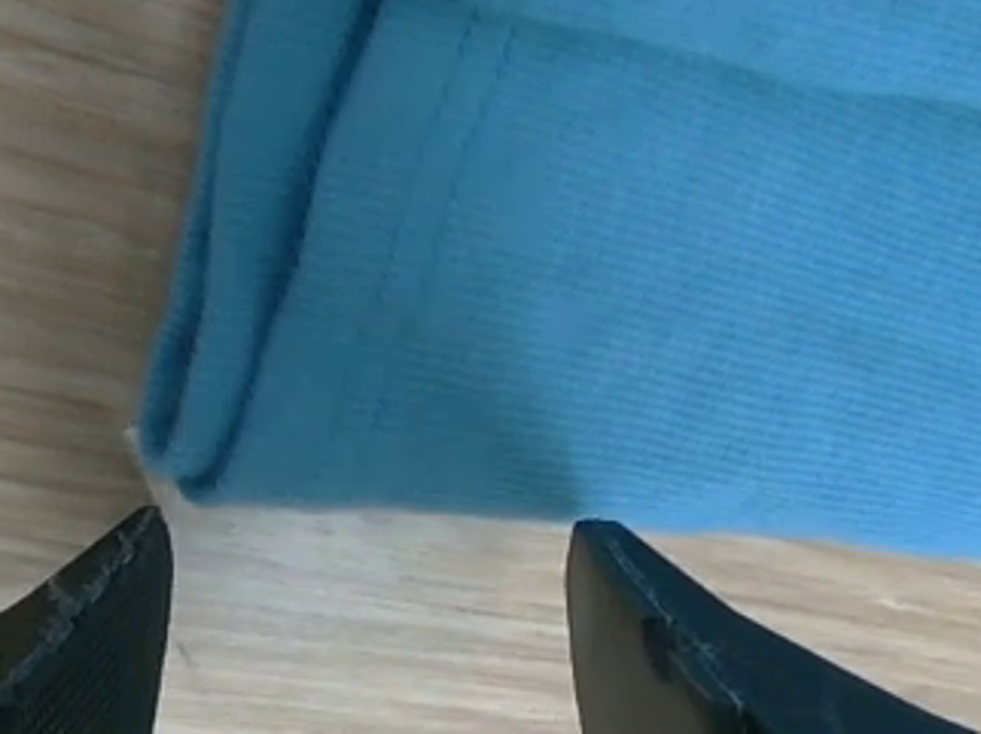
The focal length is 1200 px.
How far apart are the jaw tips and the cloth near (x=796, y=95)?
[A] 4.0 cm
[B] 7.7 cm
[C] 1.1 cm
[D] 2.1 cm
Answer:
B
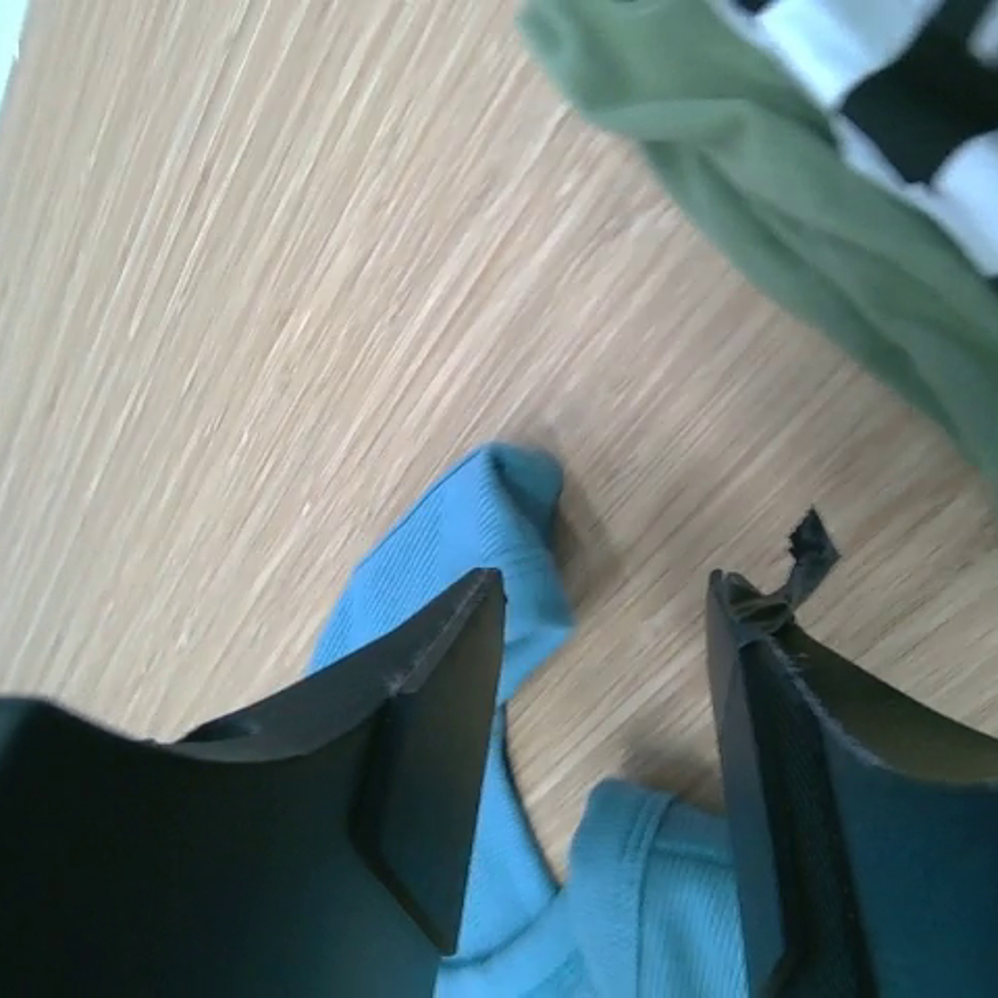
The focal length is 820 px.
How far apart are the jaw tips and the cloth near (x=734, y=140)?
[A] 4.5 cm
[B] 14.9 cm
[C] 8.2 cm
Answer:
C
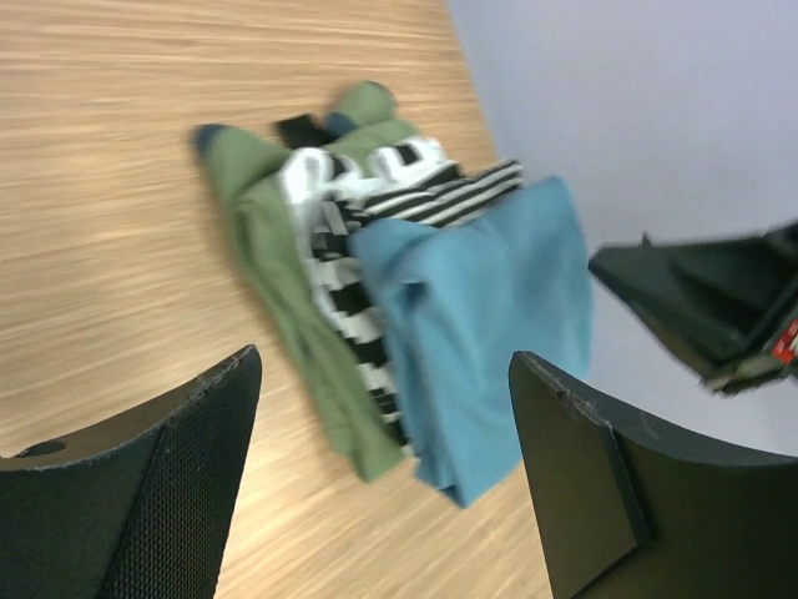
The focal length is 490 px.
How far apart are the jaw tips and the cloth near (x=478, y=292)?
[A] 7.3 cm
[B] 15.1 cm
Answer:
B
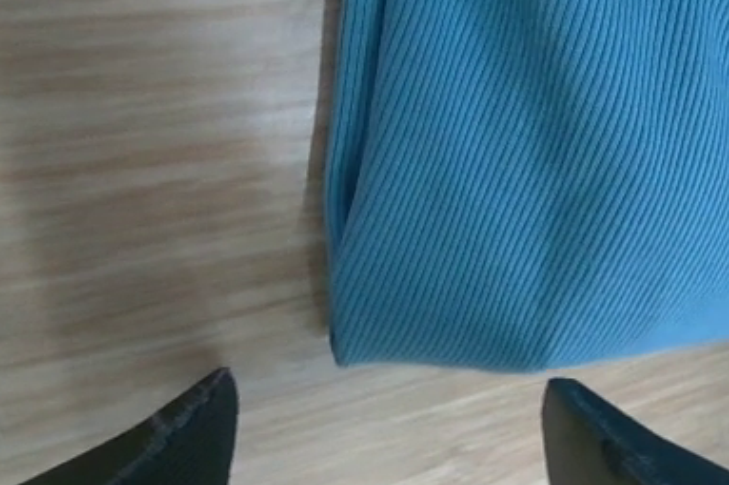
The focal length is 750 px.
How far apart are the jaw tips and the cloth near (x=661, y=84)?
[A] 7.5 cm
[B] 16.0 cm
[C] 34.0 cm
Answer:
A
